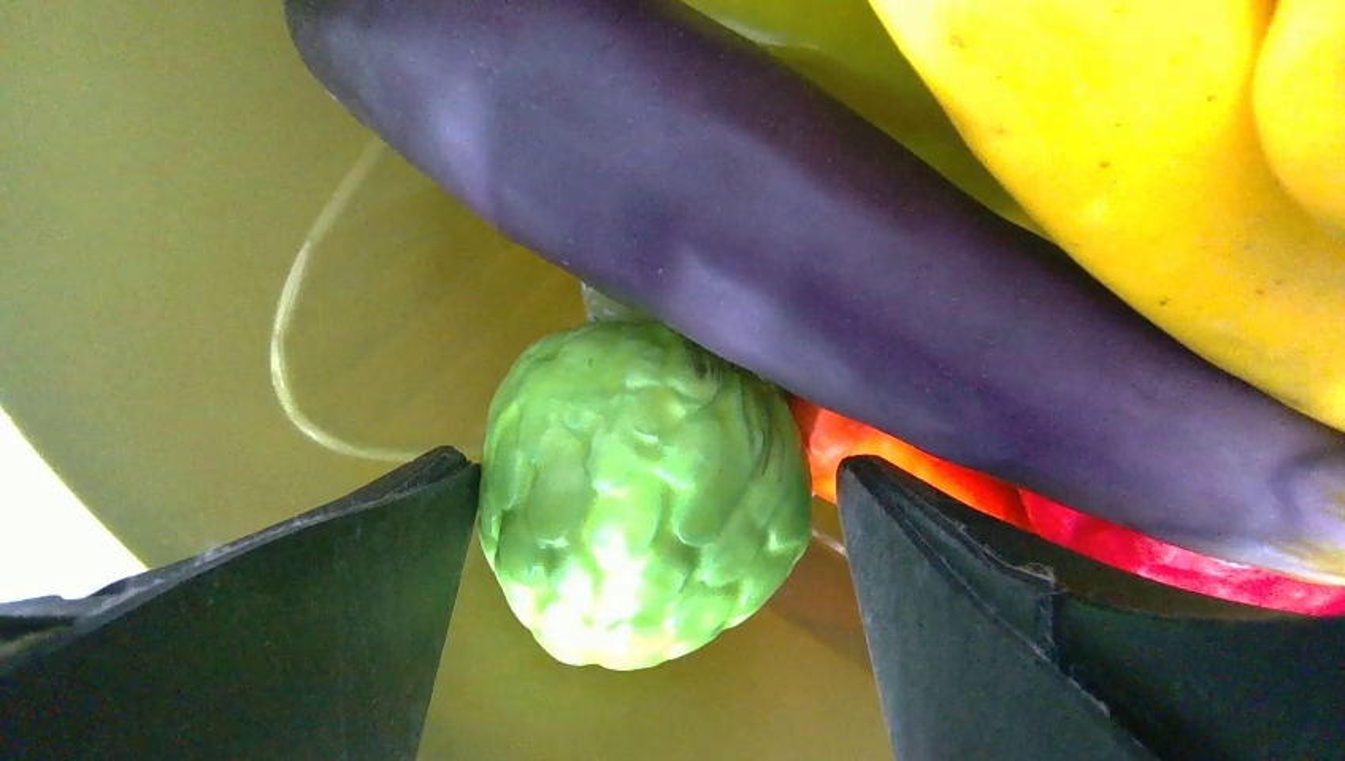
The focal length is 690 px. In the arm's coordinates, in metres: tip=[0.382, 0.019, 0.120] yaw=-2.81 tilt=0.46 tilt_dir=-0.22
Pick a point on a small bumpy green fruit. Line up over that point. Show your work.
Small bumpy green fruit: at (646, 503)
Where the gripper would land: (655, 461)
Gap right in the picture ≈ 0.010 m
Gap up in the picture ≈ 0.017 m, after correcting for the viewing angle (in raw pixels, the point is below the landing spot)
Picture right, in the arm's axes = (cos(yaw), sin(yaw)) = (cos(-2.81), sin(-2.81)) = (-0.946, -0.326)
Picture up, in the arm's axes = (-sin(yaw), cos(yaw)) = (0.326, -0.946)
Move = gap right × picture right + gap up × picture up = 0.010 × (-0.946, -0.326) + 0.017 × (0.326, -0.946) = (-0.004, -0.019) m
Goal = tip + move = (0.382, 0.019) + (-0.004, -0.019) = (0.378, 0.000) m
Length of the move = √((-0.004)² + (-0.019)²) = 0.019 m
Lined up before moving (within 0.02 m)? 0.019 < 0.02, so yes
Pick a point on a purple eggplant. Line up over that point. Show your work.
Purple eggplant: at (641, 149)
Where the gripper would land: (655, 461)
Gap right in the picture ≈ 0.004 m
Gap up in the picture ≈ 0.073 m
Picture right, in the arm's axes = (cos(yaw), sin(yaw)) = (cos(-2.81), sin(-2.81)) = (-0.946, -0.326)
Picture up, in the arm's axes = (-sin(yaw), cos(yaw)) = (0.326, -0.946)
Move = gap right × picture right + gap up × picture up = 0.004 × (-0.946, -0.326) + 0.073 × (0.326, -0.946) = (0.020, -0.070) m
Goal = tip + move = (0.382, 0.019) + (0.020, -0.070) = (0.402, -0.051) m
Length of the move = √(0.020² + (-0.070)²) = 0.073 m
Lined up before moving (within 0.02 m)? 0.073 ≥ 0.02, so no
